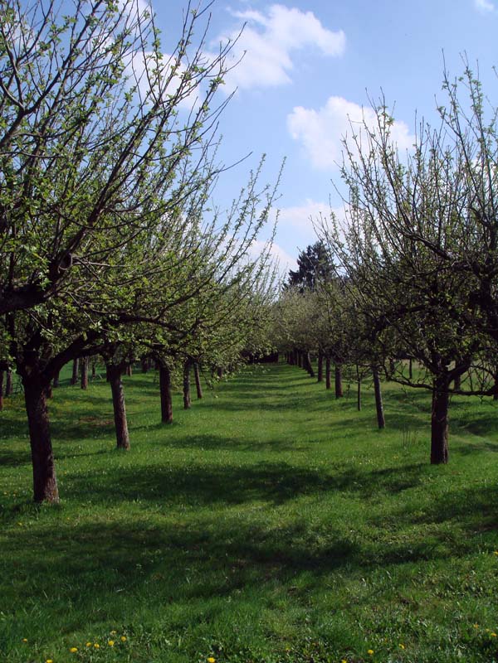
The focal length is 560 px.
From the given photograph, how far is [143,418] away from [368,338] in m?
20.3

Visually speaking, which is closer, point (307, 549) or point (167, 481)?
point (307, 549)

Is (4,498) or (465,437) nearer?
(4,498)

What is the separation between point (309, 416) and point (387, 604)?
76.8 ft

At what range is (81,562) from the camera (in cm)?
912

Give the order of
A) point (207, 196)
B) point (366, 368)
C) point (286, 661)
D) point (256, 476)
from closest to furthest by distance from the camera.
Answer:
point (286, 661)
point (207, 196)
point (366, 368)
point (256, 476)

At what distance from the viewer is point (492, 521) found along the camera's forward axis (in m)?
11.1

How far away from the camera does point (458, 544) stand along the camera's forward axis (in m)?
9.84

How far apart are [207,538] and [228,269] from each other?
5.18m

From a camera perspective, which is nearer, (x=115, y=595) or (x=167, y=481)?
(x=115, y=595)

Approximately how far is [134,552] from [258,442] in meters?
13.2

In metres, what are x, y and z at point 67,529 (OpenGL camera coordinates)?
(-3.57, -3.91, -11.11)

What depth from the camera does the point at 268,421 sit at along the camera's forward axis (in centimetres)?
2912

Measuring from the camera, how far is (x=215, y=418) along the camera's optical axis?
98.7 feet

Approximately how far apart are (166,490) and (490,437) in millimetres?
13677

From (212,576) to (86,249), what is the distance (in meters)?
5.13

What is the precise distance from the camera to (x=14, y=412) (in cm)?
3044

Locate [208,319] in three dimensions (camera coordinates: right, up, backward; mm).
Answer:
(-857, 256, -12031)

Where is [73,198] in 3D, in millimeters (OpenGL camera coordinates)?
(-2198, 1668, -7074)

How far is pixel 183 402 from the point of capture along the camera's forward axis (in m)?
36.7

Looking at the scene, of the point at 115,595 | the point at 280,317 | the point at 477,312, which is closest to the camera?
the point at 115,595

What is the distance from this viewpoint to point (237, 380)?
5953 centimetres

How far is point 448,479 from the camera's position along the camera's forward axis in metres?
14.6
